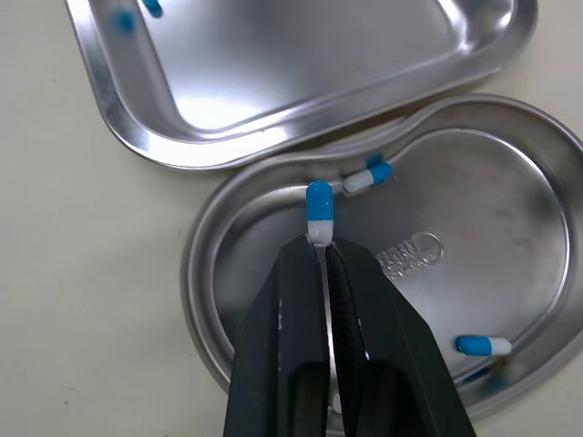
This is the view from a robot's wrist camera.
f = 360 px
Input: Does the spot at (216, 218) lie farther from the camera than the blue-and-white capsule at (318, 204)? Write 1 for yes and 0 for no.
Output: 1
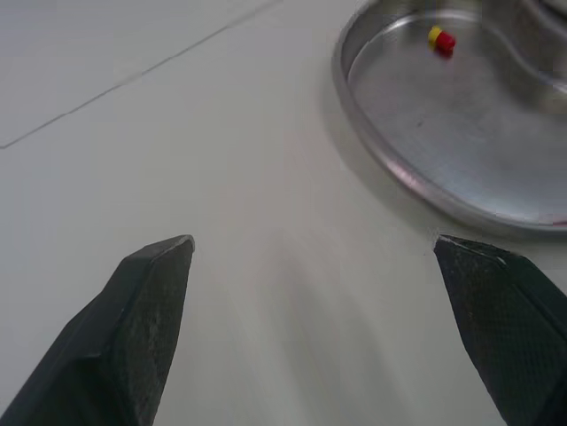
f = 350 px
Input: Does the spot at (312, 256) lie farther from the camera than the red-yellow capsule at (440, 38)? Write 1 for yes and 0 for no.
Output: 0
